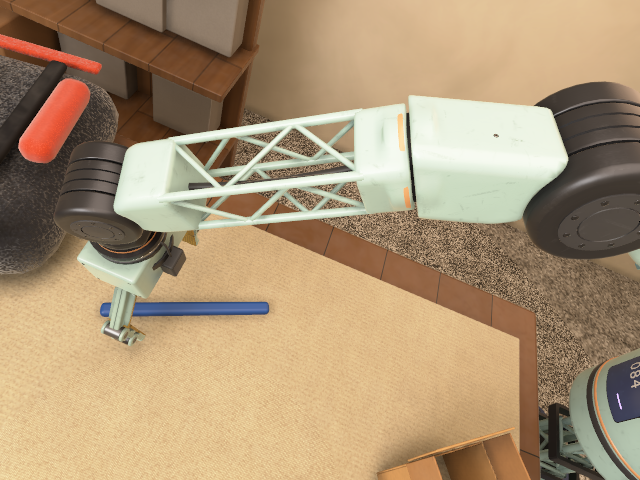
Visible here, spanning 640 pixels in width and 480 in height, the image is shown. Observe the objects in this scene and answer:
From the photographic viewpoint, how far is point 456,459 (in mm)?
767

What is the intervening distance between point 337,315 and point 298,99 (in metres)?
1.49

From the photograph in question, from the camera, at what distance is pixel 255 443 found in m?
0.72

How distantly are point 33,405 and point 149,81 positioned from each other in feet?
4.39

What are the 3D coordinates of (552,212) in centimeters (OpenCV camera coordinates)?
(18.6, -2.2, 35.1)

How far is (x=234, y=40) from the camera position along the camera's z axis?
4.438ft

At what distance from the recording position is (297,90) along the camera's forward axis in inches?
82.13

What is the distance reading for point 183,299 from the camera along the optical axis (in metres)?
0.82

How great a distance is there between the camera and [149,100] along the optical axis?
1712mm

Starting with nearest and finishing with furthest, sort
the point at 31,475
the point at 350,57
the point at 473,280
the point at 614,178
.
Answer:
the point at 614,178 < the point at 31,475 < the point at 350,57 < the point at 473,280

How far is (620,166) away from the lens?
31.6cm

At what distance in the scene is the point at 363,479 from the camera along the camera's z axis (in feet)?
2.44

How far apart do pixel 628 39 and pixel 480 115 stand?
163.9 cm

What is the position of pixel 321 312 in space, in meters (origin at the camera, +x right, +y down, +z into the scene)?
(0.003, 0.148, 0.893)

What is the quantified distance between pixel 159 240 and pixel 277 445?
0.41 meters

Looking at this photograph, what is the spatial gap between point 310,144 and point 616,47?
132.0cm

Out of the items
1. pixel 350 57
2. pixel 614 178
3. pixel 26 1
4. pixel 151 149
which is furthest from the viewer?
pixel 350 57

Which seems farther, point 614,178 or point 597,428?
point 597,428

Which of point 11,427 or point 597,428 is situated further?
point 597,428

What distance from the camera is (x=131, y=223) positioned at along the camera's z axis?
44.0cm

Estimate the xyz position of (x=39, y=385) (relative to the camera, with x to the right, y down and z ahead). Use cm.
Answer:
(-43.6, 22.6, 68.1)

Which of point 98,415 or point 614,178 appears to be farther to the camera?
point 98,415

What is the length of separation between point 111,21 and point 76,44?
0.976 ft
